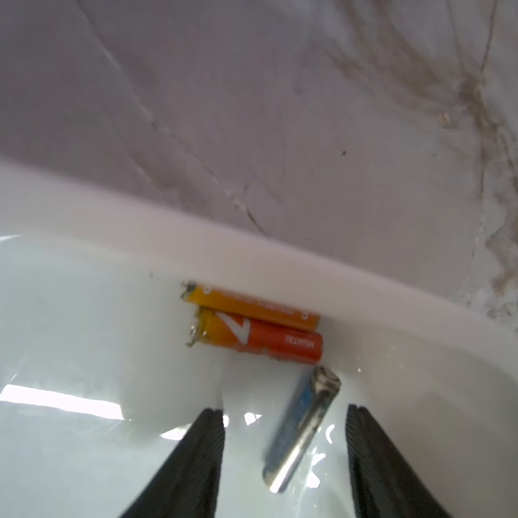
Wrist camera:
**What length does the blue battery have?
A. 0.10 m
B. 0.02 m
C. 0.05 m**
C.

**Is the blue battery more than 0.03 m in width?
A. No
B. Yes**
A.

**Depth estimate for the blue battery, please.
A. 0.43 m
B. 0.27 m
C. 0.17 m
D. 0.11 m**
D.

